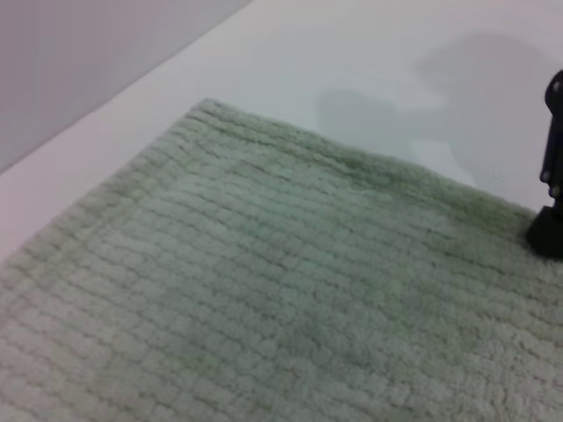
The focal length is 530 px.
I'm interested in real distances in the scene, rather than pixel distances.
From pixel (18,191) to pixel (143,317) it is 0.12 m.
The distance from the camera to pixel (435,373) is 0.21 m.
Of pixel (405,47) and pixel (18,191), the camera is farther from pixel (405,47).
